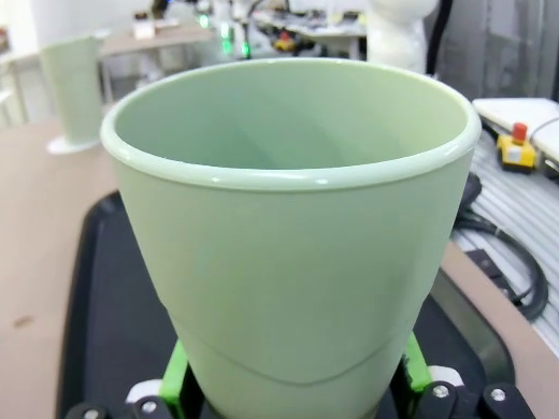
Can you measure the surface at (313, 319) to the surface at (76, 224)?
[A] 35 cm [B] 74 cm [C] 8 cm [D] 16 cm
A
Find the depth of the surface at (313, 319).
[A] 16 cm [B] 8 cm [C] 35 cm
B
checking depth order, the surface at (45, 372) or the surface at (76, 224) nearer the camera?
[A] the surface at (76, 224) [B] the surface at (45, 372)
B
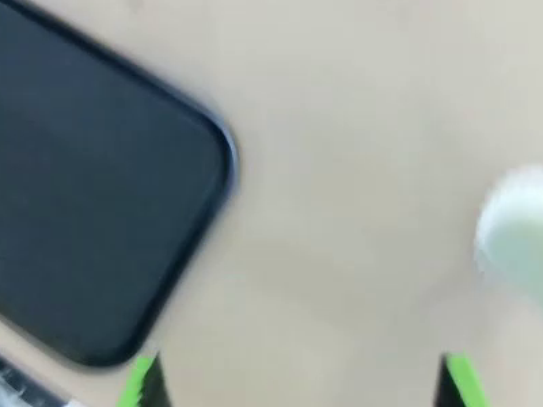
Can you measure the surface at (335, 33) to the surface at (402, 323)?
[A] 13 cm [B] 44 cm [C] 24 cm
C
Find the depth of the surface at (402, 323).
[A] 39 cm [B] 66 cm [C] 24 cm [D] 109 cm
A
